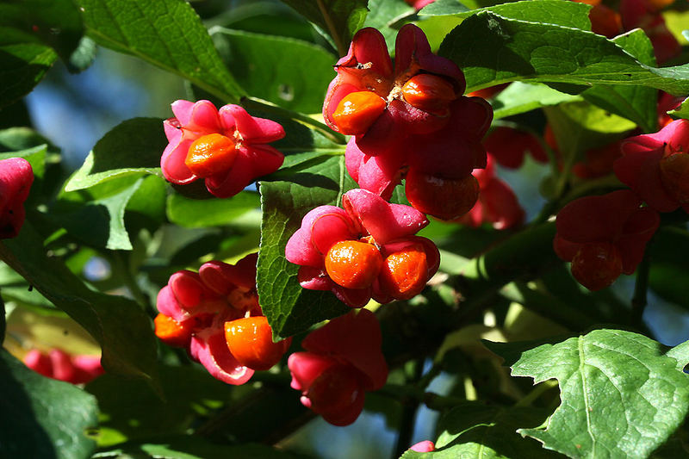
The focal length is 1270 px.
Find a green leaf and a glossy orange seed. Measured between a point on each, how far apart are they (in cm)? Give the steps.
Green leaf: pixel (276, 237), depth ≈ 15.4 cm
Glossy orange seed: pixel (441, 194), depth ≈ 15.1 cm
Offset in the image plane ≈ 2.1 cm
Depth offset = 15.4 - 15.1 = 0.3 cm
Distance = sqrt(offset in the image plane^2 + depth offset^2) = sqrt(2.1^2 + 0.3^2) = 2.1 cm
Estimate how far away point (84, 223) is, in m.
0.194
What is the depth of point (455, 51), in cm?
15.8
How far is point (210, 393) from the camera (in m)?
0.218
